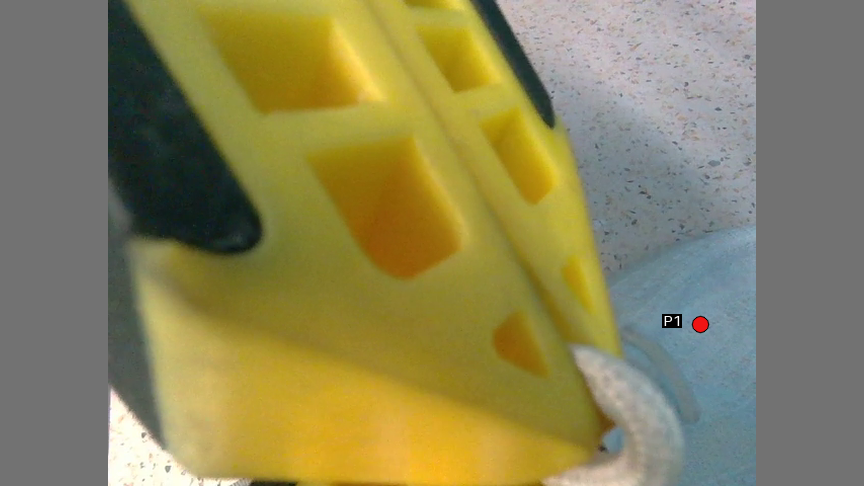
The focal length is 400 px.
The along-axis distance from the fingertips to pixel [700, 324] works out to 5 centimeters.
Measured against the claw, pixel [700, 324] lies right.
